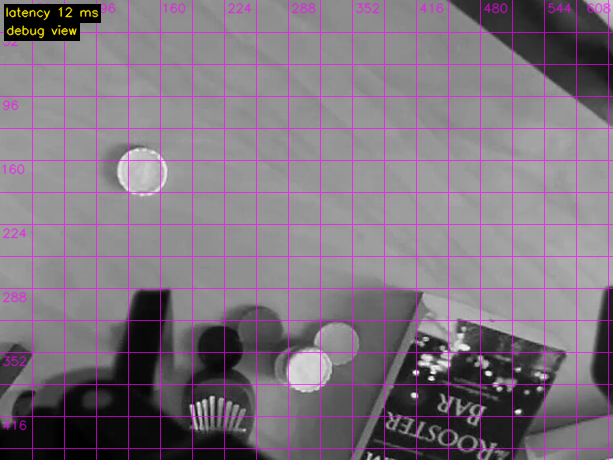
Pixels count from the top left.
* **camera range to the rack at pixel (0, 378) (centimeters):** 53.9
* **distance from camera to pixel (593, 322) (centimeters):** 56.3
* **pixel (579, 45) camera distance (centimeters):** 76.8
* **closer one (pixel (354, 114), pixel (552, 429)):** pixel (354, 114)
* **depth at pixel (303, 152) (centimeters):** 51.1
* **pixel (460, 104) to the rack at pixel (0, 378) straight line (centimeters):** 36.0
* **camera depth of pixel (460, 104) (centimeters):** 50.7
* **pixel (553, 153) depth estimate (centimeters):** 52.2
